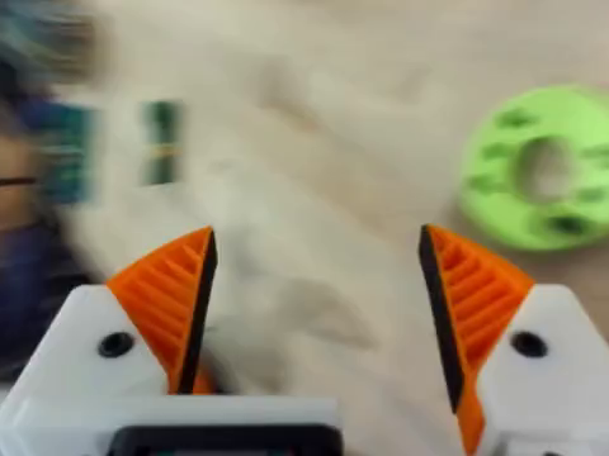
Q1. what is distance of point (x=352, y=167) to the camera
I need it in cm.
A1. 36.8

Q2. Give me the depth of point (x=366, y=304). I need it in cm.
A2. 37.0

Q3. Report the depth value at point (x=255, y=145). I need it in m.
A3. 0.450

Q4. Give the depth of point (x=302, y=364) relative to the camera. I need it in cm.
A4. 42.6

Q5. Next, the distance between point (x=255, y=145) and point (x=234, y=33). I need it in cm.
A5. 11.8

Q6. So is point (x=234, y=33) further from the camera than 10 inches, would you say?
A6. yes

